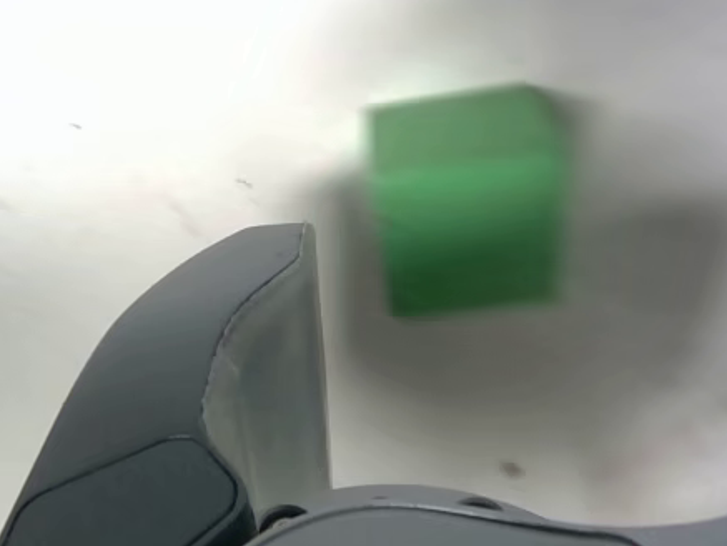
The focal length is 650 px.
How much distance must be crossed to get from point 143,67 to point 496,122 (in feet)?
0.289

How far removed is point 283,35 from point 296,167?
35 millimetres

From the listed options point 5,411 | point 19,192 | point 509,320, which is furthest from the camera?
point 5,411

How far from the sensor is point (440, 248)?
0.490 ft

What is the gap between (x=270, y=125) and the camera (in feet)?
0.560

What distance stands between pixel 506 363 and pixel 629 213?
0.063 m

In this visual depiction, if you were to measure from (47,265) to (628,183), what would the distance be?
0.172 meters

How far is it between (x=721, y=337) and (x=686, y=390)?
0.079ft

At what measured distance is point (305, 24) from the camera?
0.514 ft

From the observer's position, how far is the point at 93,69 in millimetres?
161

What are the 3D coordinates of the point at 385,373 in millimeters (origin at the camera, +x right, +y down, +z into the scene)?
(7, 35, 223)

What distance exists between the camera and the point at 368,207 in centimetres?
18.6

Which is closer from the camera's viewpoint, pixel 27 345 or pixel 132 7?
pixel 132 7

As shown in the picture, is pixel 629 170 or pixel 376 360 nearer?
pixel 629 170

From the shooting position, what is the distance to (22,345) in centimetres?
21.3

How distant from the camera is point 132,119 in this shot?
0.169m

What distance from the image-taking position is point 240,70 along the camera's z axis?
0.533ft

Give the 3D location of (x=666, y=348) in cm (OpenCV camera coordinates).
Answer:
(9.8, 2.5, 21.9)

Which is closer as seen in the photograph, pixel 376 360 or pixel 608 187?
pixel 608 187

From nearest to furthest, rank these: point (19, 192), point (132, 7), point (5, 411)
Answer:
1. point (132, 7)
2. point (19, 192)
3. point (5, 411)

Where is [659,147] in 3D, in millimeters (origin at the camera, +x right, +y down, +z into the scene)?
(77, -33, 178)

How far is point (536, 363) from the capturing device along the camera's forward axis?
0.222 m

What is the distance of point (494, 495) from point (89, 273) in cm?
17.8
